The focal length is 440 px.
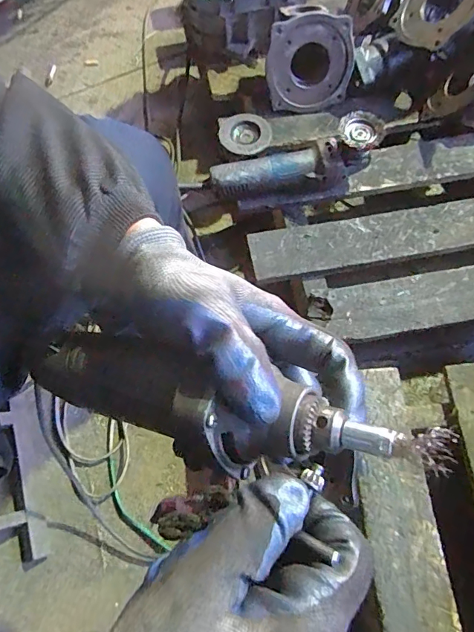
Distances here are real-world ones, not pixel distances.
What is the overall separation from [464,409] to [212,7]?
0.841 m

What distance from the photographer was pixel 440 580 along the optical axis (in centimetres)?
56.6

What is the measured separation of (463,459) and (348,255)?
349 mm

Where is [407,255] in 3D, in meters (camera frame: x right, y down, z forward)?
(0.284, -0.101, 0.732)

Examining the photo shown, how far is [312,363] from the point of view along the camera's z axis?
246 mm

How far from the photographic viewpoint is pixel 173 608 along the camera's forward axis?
0.167 m

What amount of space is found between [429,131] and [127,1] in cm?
93.1

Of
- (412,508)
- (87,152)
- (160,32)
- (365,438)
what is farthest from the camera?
(160,32)

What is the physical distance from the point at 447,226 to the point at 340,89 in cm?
33.1

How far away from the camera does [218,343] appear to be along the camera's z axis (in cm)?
21.4

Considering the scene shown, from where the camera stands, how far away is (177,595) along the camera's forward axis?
169mm

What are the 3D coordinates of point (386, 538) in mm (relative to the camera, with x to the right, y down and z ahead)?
(198, 294, 581)

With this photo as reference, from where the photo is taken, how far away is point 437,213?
0.763 meters

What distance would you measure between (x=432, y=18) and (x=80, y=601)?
3.571 feet

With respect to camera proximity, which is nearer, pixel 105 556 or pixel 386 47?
pixel 105 556

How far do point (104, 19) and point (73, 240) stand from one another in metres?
1.206

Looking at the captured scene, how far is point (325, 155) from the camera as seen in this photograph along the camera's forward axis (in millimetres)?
730

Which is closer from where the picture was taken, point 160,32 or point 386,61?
point 386,61

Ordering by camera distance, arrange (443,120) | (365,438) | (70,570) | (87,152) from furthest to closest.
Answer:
(443,120) → (70,570) → (87,152) → (365,438)

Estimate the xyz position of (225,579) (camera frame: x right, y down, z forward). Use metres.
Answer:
(-0.004, 0.102, 0.171)

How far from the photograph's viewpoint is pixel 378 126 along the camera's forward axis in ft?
2.316

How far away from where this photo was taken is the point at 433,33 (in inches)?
29.01

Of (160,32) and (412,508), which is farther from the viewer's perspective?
(160,32)
